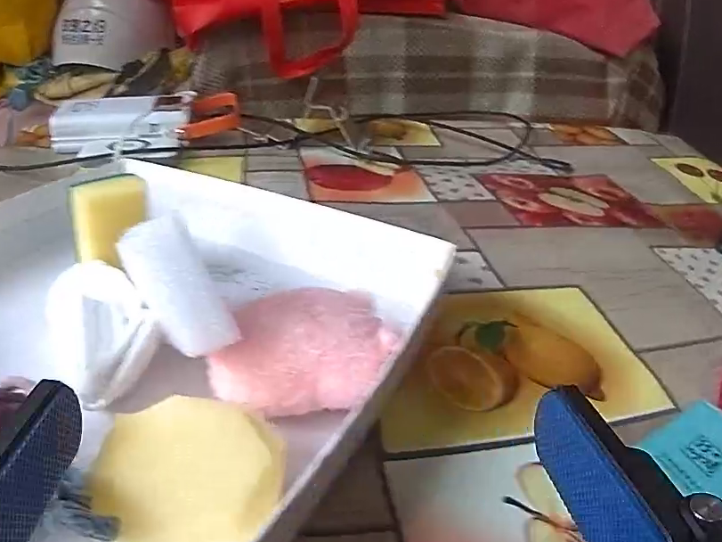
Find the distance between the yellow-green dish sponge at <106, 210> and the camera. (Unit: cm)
I'd say 27.6 cm.
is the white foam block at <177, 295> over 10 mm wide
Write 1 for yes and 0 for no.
1
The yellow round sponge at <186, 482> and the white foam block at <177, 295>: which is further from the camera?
The white foam block, I'd say.
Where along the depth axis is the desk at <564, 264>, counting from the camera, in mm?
Close to 357 mm.
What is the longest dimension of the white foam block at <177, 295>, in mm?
I make the white foam block at <177, 295> about 54 mm.
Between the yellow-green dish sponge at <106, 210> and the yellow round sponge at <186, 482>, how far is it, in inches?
Around 6.6 in, point to point.
